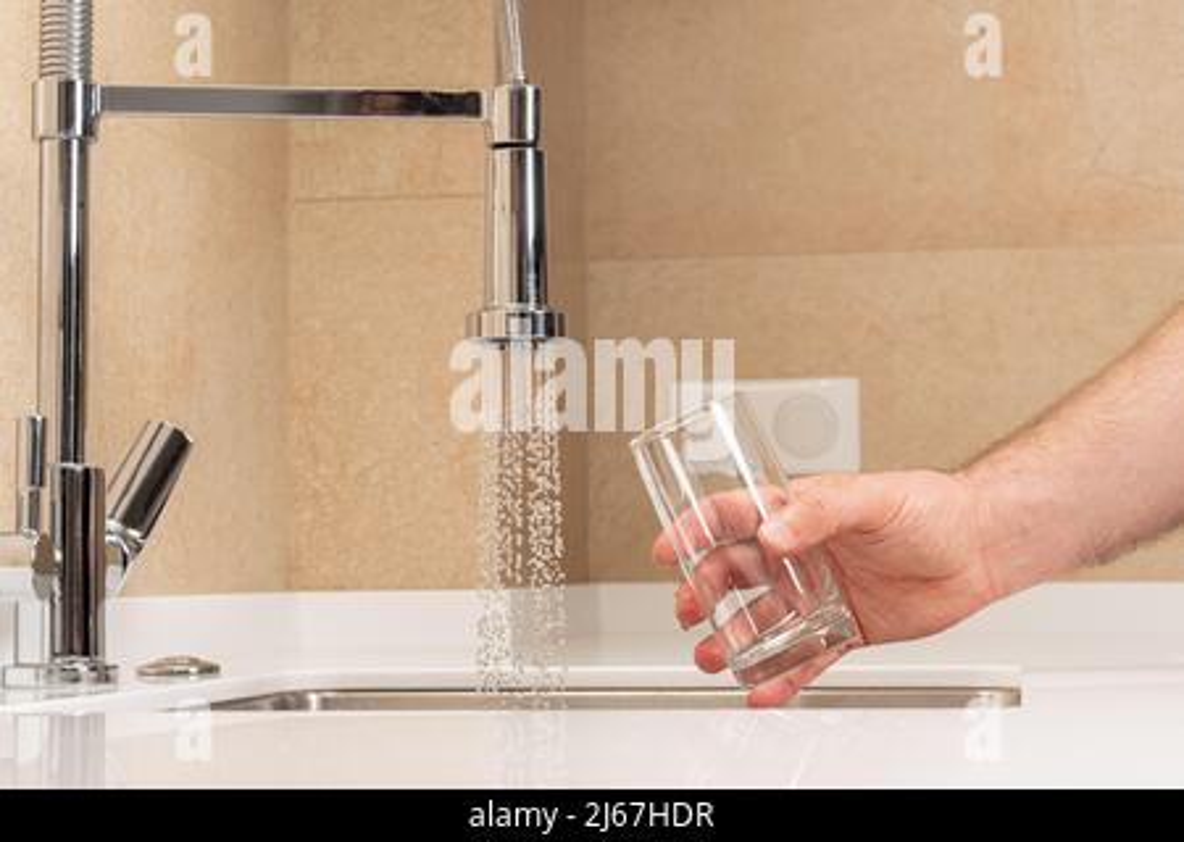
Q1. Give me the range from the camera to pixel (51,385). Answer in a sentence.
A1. Looking through the camera, pixel (51,385) is about 157.0 centimeters away.

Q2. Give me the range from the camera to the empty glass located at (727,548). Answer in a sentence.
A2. Looking through the camera, the empty glass located at (727,548) is about 133.5 centimeters away.

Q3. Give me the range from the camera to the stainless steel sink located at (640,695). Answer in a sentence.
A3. Looking through the camera, the stainless steel sink located at (640,695) is about 181.6 centimeters away.

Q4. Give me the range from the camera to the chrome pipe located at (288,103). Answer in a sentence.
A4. Looking through the camera, the chrome pipe located at (288,103) is about 162.4 centimeters away.

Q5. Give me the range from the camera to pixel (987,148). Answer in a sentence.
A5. Looking through the camera, pixel (987,148) is about 240.9 centimeters away.

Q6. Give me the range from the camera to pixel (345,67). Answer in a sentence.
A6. Looking through the camera, pixel (345,67) is about 221.6 centimeters away.

